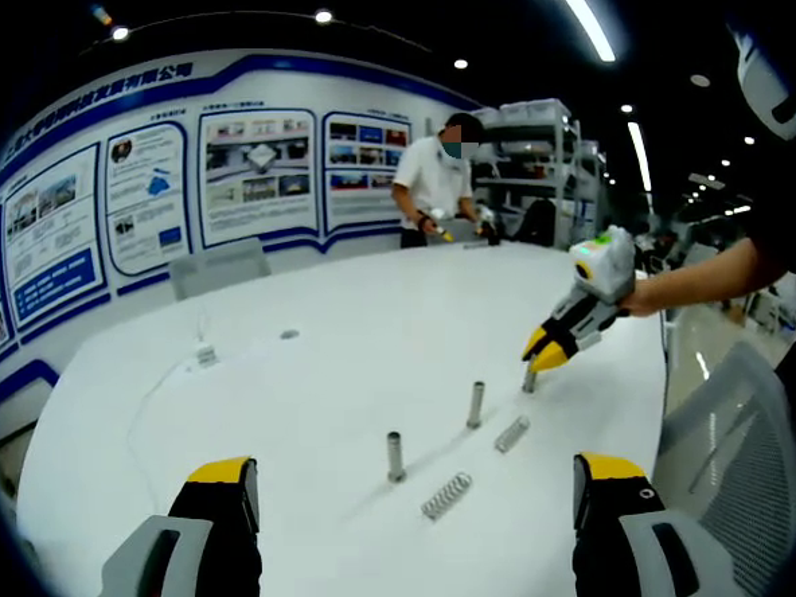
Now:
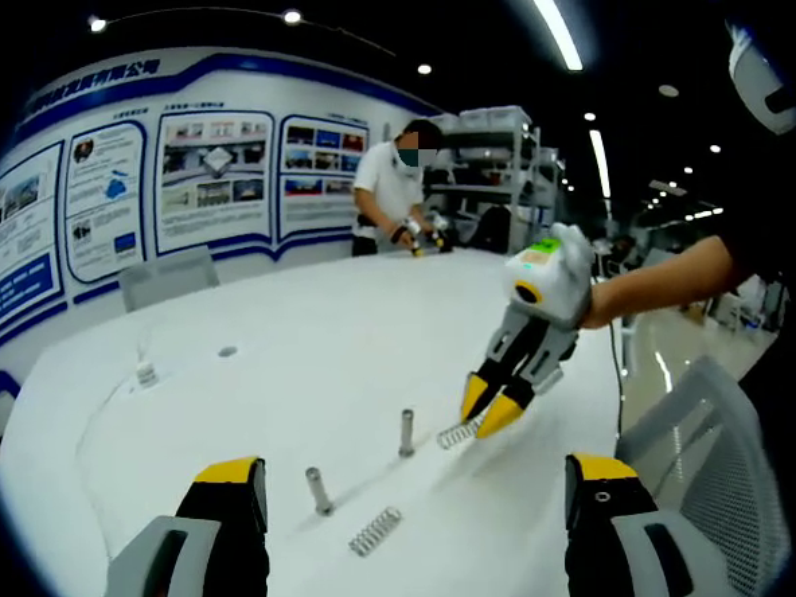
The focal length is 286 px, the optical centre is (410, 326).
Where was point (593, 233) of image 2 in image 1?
[636, 228]
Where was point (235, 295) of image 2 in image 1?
[290, 283]
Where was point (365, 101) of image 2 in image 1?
[404, 97]
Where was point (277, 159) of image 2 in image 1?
[321, 155]
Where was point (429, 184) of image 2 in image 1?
[475, 178]
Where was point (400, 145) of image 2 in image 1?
[443, 139]
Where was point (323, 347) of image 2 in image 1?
[385, 330]
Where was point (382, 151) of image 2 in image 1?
[425, 145]
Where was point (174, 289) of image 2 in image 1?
[225, 279]
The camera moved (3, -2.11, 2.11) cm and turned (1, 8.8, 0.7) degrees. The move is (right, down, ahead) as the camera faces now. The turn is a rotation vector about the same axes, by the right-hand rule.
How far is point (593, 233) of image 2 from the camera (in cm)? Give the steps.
In image 1: (636, 228)
Lens distortion: too large to triangulate
Estimated depth ≈ 412.6 cm
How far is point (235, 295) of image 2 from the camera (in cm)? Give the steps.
In image 1: (290, 283)
Lens distortion: too large to triangulate
Estimated depth ≈ 77.5 cm
